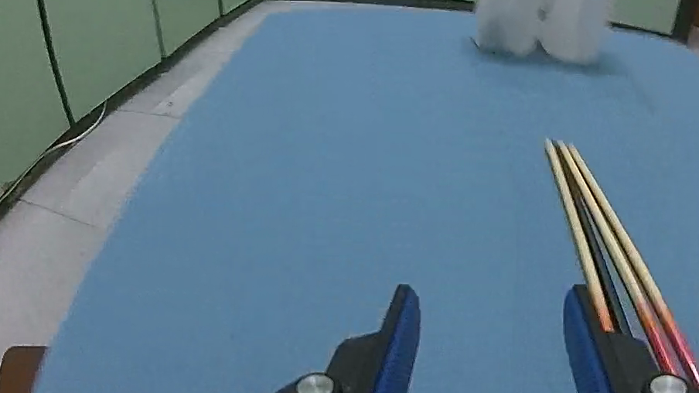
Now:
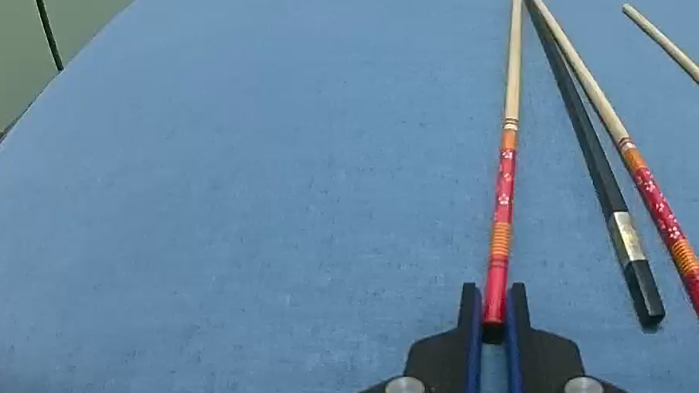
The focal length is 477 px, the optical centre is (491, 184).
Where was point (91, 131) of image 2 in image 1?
[189, 282]
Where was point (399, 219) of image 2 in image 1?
[484, 381]
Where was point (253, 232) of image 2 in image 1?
hidden
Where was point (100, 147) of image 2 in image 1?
[205, 302]
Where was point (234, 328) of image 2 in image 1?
out of view
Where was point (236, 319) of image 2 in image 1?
out of view
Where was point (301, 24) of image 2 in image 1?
[363, 176]
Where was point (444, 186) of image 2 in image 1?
[512, 351]
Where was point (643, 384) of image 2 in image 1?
out of view
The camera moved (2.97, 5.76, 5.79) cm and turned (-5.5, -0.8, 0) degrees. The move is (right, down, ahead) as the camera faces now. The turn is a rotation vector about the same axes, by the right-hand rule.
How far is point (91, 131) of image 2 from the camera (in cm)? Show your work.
In image 1: (189, 282)
Lens distortion: too large to triangulate
Estimated depth ≈ 16.7 cm
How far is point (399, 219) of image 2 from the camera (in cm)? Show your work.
In image 1: (484, 381)
Lens distortion: too large to triangulate
Estimated depth ≈ 15.3 cm
